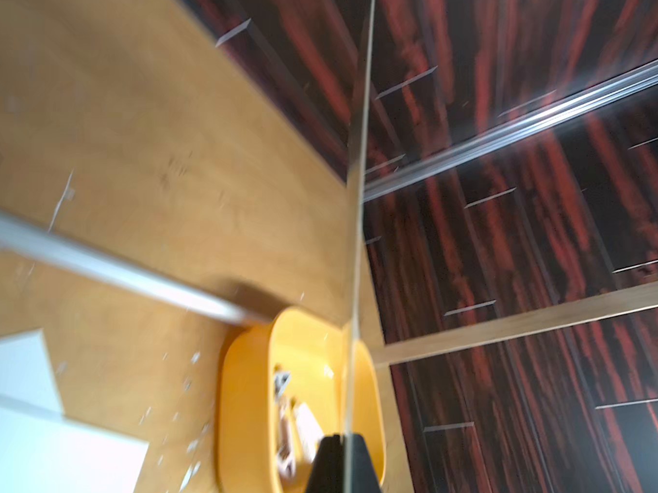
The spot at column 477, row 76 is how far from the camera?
24.1 in
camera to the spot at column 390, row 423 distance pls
25.1 in
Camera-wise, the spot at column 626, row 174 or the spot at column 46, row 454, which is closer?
the spot at column 46, row 454
